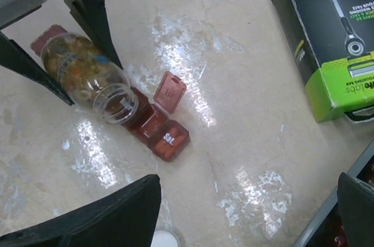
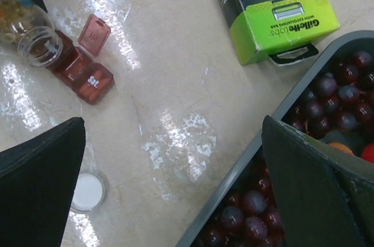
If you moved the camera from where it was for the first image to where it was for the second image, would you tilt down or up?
Down.

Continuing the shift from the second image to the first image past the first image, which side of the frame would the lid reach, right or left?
Right.

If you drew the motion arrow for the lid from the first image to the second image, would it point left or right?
Left.

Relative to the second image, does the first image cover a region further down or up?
Up.

